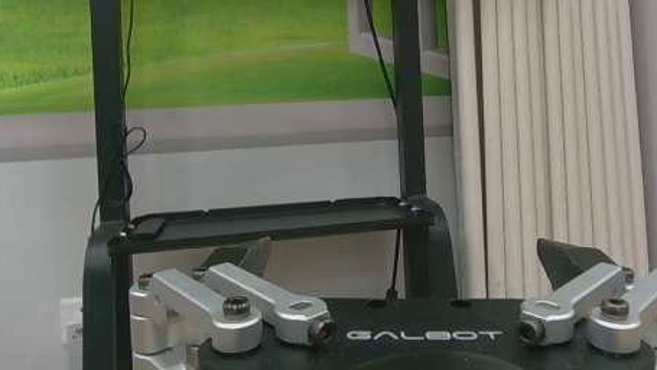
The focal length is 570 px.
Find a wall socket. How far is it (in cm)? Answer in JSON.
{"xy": [68, 314], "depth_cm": 104.1}
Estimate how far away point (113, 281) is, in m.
0.823
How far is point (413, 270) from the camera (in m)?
1.061
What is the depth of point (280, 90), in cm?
112.5
